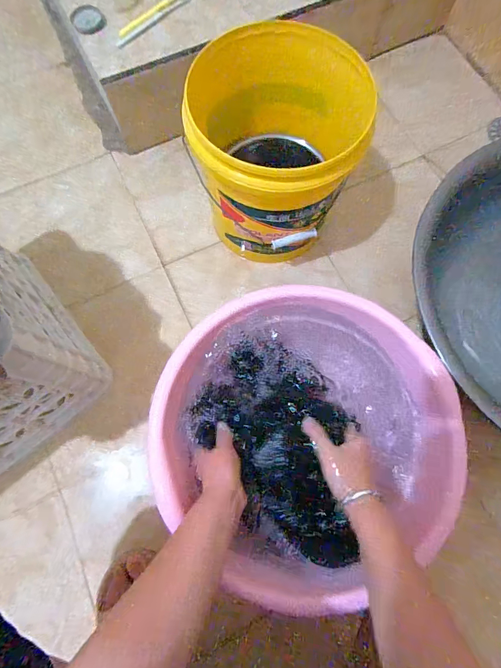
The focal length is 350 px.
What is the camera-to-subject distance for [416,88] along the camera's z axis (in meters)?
0.86

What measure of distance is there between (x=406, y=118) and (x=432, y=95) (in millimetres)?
69

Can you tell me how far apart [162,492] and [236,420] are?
12.8cm

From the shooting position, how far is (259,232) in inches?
22.76

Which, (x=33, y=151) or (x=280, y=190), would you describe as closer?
(x=280, y=190)

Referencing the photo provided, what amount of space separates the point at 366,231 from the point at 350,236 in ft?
0.12

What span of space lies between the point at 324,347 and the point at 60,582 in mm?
548

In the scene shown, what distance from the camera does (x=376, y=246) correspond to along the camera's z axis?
79.7cm

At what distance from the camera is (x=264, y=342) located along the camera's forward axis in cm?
51.3

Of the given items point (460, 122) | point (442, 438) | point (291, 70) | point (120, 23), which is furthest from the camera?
point (460, 122)

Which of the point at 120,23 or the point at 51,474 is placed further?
the point at 120,23

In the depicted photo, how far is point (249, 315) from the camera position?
1.705ft

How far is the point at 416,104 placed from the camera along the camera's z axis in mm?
885

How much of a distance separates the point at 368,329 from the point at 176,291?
1.190 feet

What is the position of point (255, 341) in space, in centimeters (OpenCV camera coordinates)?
(0.8, 1.0, 51.3)

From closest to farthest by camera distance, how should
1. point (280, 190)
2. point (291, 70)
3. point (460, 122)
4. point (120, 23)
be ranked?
point (280, 190) → point (291, 70) → point (120, 23) → point (460, 122)

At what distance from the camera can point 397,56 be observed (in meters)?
0.84

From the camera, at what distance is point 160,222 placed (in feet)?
2.41

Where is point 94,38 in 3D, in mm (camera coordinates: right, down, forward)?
(-287, -542, 652)

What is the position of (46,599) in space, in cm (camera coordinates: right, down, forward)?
(-30.9, 40.2, 53.2)

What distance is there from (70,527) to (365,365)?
0.55 metres

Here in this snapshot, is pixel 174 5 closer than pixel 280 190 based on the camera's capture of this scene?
No

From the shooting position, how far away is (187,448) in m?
0.46
